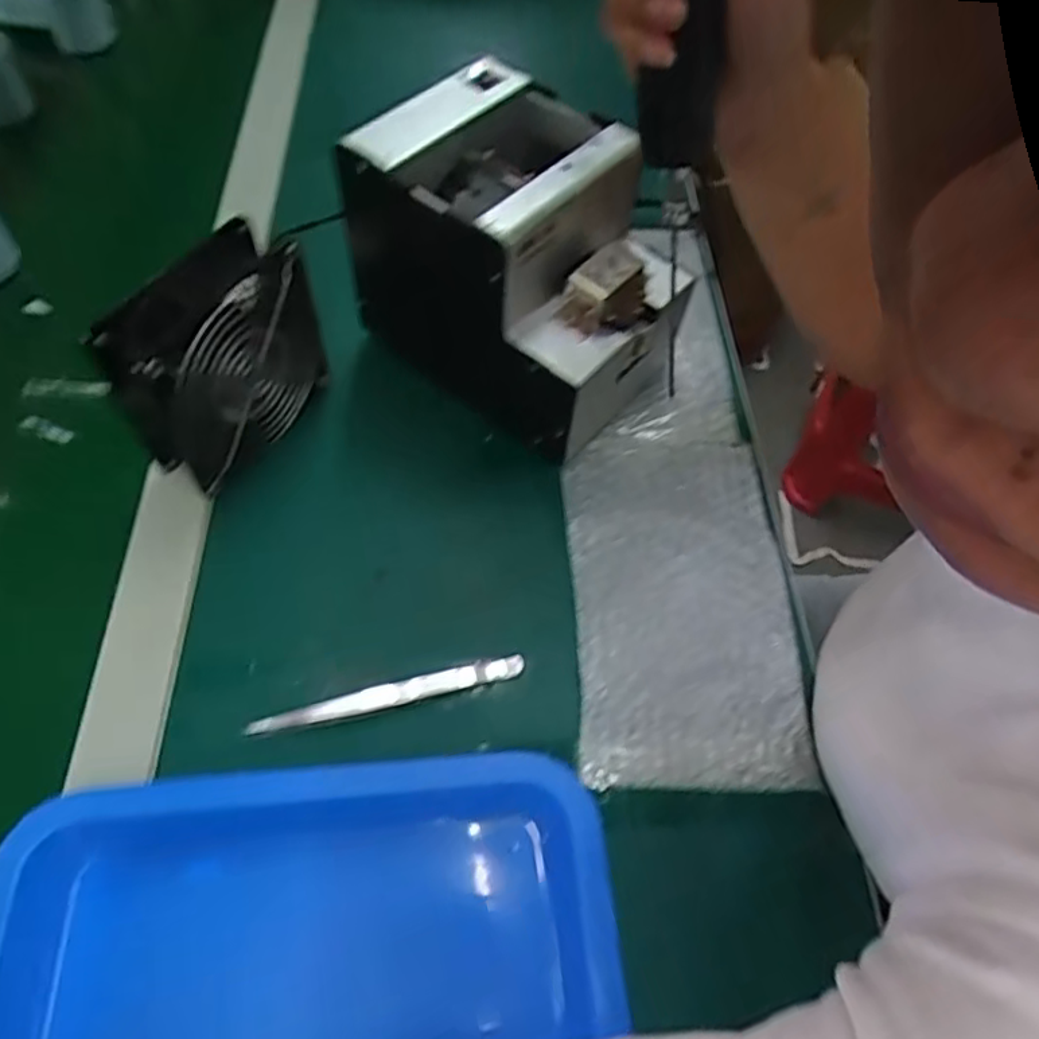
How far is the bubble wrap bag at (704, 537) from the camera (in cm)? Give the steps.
Endpoints: (700, 280), (785, 790)
Physical size ~ 31.7 cm
Size in pixels = sqrt((785 - 700)**2 + (790 - 280)**2) = 517 px
Focal length ~ 760 px
Distance = focal length * physical size / size in pixels = 760 * 31.7 / 517 = 46.6 cm
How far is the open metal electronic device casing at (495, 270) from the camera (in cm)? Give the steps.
Endpoints: (341, 137), (662, 366)
Physical size ~ 25.0 cm
Size in pixels = sqrt((662 - 341)**2 + (366 - 137)**2) = 394 px
Distance = focal length * physical size / size in pixels = 760 * 25.0 / 394 = 48.2 cm
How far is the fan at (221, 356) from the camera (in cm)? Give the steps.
Endpoints: (115, 399), (303, 256)
Physical size ~ 13.7 cm
Size in pixels = sqrt((303 - 115)**2 + (399 - 256)**2) = 236 px
Distance = focal length * physical size / size in pixels = 760 * 13.7 / 236 = 44.1 cm
